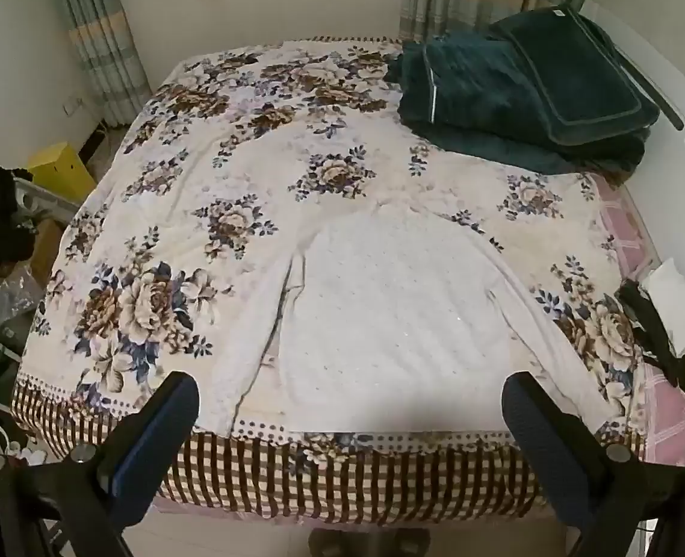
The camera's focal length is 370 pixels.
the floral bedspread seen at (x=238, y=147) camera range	104.8 centimetres.
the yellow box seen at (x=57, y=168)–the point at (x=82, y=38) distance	79.6 centimetres.
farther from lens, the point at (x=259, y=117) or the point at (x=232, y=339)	The point at (x=259, y=117).
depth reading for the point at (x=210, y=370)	70.9 centimetres.
